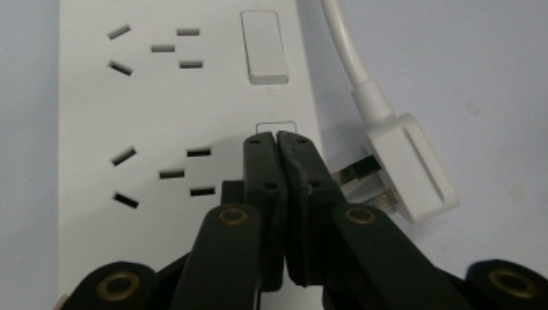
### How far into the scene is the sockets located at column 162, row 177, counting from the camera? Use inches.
4.3 inches

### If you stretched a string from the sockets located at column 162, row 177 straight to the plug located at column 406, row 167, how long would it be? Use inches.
3.1 inches

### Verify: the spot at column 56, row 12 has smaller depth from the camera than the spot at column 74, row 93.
no

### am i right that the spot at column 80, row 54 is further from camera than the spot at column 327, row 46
no

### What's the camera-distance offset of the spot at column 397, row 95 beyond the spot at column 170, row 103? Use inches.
1.8 inches

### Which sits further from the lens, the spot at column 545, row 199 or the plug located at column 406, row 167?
the spot at column 545, row 199

